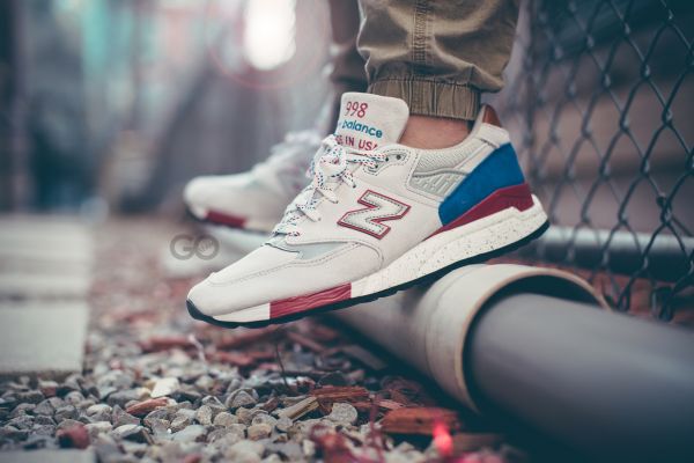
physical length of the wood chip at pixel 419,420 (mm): 54
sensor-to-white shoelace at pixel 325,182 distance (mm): 634
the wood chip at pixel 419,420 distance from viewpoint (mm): 550
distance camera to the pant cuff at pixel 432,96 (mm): 632
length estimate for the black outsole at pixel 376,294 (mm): 285
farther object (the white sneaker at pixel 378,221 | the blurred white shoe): blurred white shoe
